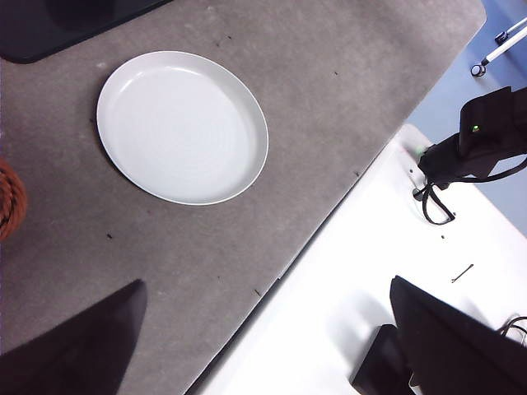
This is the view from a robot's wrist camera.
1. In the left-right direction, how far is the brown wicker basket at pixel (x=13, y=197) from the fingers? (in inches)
7.5 in to the left
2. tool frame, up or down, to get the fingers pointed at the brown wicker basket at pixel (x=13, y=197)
Down
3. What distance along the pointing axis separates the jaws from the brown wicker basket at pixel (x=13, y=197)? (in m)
0.156 m
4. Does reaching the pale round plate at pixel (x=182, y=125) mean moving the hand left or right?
Left
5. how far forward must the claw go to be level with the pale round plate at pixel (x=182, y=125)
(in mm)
318 mm
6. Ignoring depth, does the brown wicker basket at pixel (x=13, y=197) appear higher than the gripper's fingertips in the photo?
Yes
